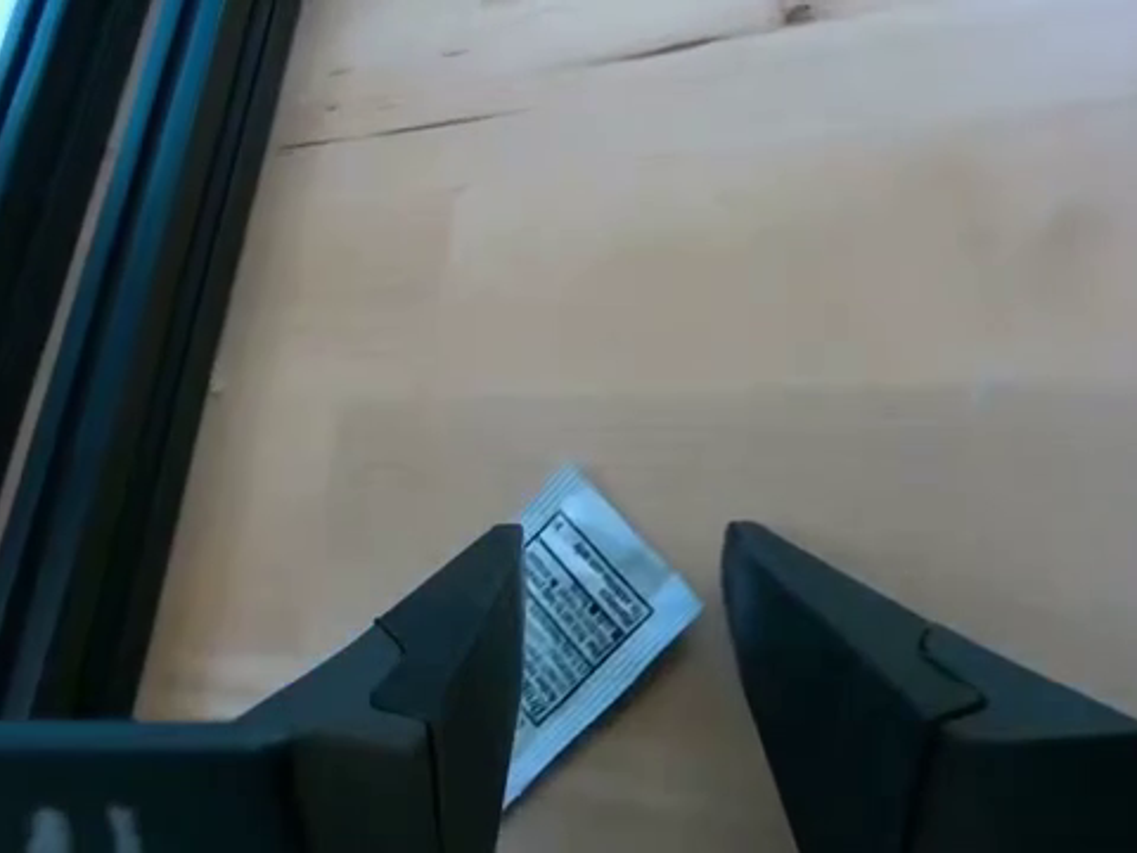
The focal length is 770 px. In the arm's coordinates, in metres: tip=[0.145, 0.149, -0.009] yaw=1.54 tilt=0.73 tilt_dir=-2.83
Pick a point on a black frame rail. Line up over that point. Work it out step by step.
Black frame rail: at (65, 403)
Where the gripper would land: (634, 567)
Offset right in the image: about -0.105 m
Offset up in the image: about 0.034 m
Image right, in the arm's axes = (cos(yaw), sin(yaw)) = (cos(1.54), sin(1.54)) = (0.031, 1.000)
Image up, in the arm's axes = (-sin(yaw), cos(yaw)) = (-1.000, 0.031)
Move = offset right * image right + offset up * image up = -0.105 * (0.031, 1.000) + 0.034 * (-1.000, 0.031) = (-0.037, -0.104) m
New position = tip + move = (0.145, 0.149) + (-0.037, -0.104) = (0.108, 0.045) m
Distance to move = sqrt((-0.037)^2 + (-0.104)^2) = 0.110 m
Already lined up (within 0.02 m)? 0.110 >= 0.02, so no
